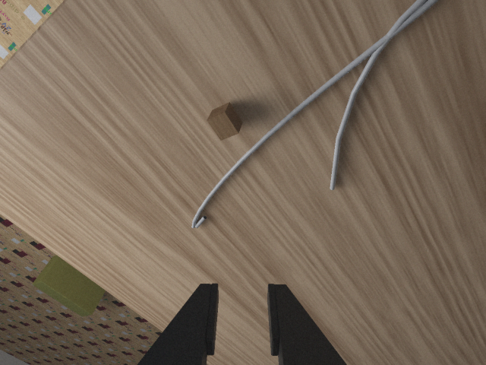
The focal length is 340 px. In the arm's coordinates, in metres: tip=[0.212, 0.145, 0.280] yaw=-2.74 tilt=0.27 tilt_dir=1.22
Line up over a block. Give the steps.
Block: at (225, 121)
Where the gripper would land: (292, 67)
Offset right in the image ≈ -0.054 m
Offset up in the image ≈ -0.046 m
Image right, in the arm's axes = (cos(yaw), sin(yaw)) = (cos(-2.74), sin(-2.74)) = (-0.920, -0.391)
Image up, in the arm's axes = (-sin(yaw), cos(yaw)) = (0.391, -0.920)
Move = offset right · image right + offset up · image up = -0.054 · (-0.920, -0.391) + (-0.046) · (0.391, -0.920) = (0.032, 0.063) m
Target = tip + move = (0.212, 0.145) + (0.032, 0.063) = (0.244, 0.208) m
Length of the move = √(0.032² + 0.063²) = 0.071 m
Lined up before moving (within 0.02 m)? 0.071 ≥ 0.02, so no
